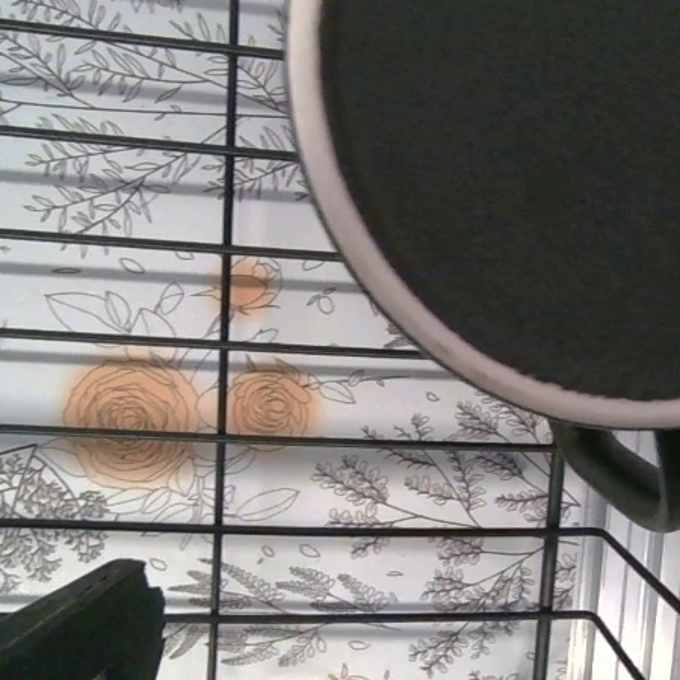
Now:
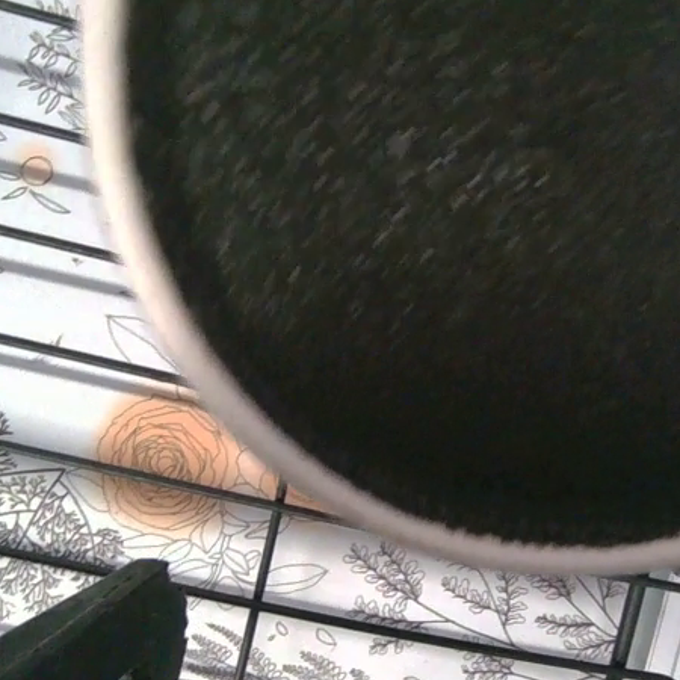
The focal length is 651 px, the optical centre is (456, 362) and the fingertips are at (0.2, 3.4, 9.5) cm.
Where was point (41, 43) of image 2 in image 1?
out of view
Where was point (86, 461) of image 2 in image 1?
[56, 429]
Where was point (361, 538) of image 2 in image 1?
[324, 456]
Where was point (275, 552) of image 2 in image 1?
[248, 483]
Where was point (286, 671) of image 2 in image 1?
[280, 588]
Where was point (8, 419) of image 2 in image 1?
out of view
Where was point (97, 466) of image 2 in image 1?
[67, 432]
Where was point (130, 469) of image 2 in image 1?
[99, 428]
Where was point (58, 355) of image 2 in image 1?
[9, 336]
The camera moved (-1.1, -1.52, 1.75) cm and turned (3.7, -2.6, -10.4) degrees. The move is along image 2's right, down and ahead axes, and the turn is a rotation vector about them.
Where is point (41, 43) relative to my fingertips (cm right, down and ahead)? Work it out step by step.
Same point in image 1: out of view, so can't triangulate
Depth by eye ≈ 17.6 cm
Right of the camera ≈ -11.4 cm
Down from the camera ≈ -8.8 cm
Offset = (right, down, depth) − fingertips = (-11.4, -8.8, 17.6) − (0.2, 3.4, 9.5) = (-11.6, -12.2, 8.1) cm
Between the fingers? no
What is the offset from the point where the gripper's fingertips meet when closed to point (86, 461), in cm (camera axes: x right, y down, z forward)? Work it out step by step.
Same point in image 1: (56, 429)
Lens distortion: small
With the camera's turn undone = (56, 429) rotated by (-3.7, 2.6, 10.4) degrees = (85, 400)
Shift in y = 400 − 461 = -61 px
Pixels from centre = 400 − 362 = 38 px
Depth = (focal length × move down − pixels from centre × move ahead) ÷ shift = (651 × (-1.52) − 38 × 1.75) ÷ (-61) = (-989.52 − 66.5) ÷ (-61) = -1056.02 ÷ (-61) = 17.3 cm
Right of the camera = (x − centre x) × depth ÷ focal length = (86 − 456) × 17.3 ÷ 651 = -9.8 cm
Down from the camera = (y − centre y) × depth ÷ focal length = (461 − 362) × 17.3 ÷ 651 = 2.6 cm
Offset = (right, down, depth) − fingertips = (-9.8, 2.6, 17.3) − (0.2, 3.4, 9.5) = (-10.0, -0.8, 7.8) cm
Between the fingers? no
